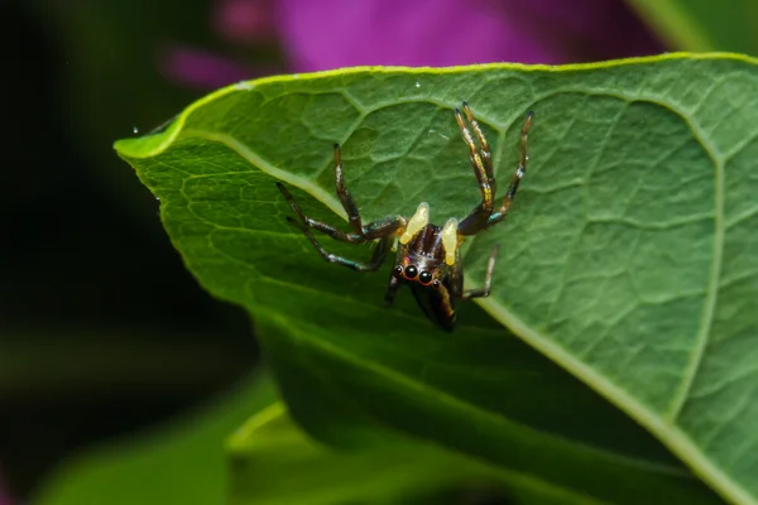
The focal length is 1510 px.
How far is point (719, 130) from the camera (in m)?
0.086
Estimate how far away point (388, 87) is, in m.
0.084
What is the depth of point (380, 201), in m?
0.090
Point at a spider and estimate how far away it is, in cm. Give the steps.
Location: (423, 236)
Edge pixels: (330, 261), (524, 171)
Apparent span = √((524 − 330)² + (261 − 171)²) = 214 px
Actual span ≈ 1.4 cm
Depth = focal length × actual span / apparent span = 1510 × 1.4 / 214 = 9.9 cm
